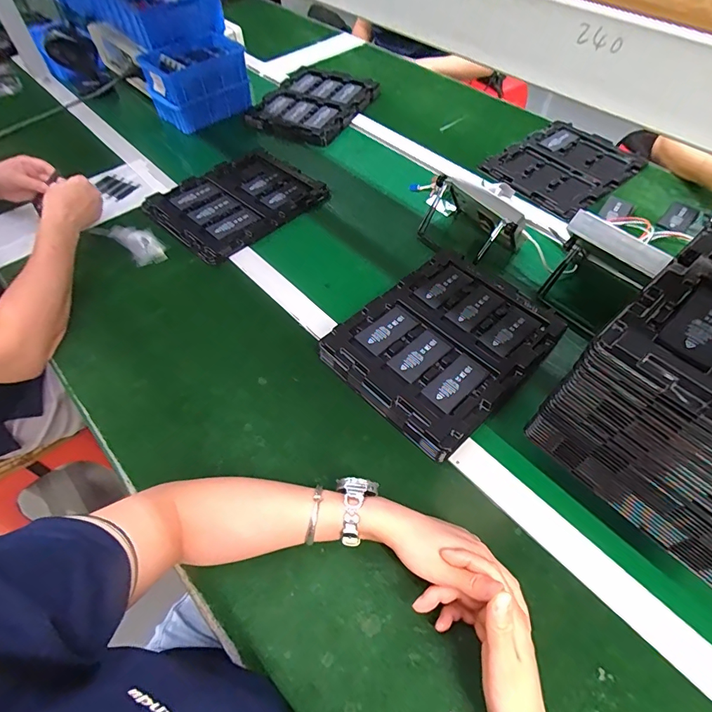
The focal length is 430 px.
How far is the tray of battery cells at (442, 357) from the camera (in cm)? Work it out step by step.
Opposite edges: (511, 285), (386, 420)
True size ≈ 25.1 cm
Apparent size = √((511 - 386)² + (420 - 285)²) = 184 px
Distance from the camera = focal length × true size / apparent size = 430 × 25.1 / 184 = 58.7 cm
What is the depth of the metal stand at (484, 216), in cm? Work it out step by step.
Opposite edges: (424, 187), (523, 231)
True size ≈ 18.0 cm
Apparent size = √((523 - 424)² + (231 - 187)²) = 108 px
Distance from the camera = focal length × true size / apparent size = 430 × 18.0 / 108 = 71.7 cm
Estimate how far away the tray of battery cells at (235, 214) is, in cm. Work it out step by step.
Opposite edges: (143, 211), (329, 190)
True size ≈ 34.3 cm
Apparent size = √((329 - 143)² + (211 - 190)²) = 187 px
Distance from the camera = focal length × true size / apparent size = 430 × 34.3 / 187 = 78.9 cm
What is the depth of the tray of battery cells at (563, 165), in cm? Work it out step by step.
Opposite edges: (480, 169), (646, 162)
True size ≈ 33.6 cm
Apparent size = √((646 - 480)² + (169 - 162)²) = 166 px
Distance from the camera = focal length × true size / apparent size = 430 × 33.6 / 166 = 87.0 cm
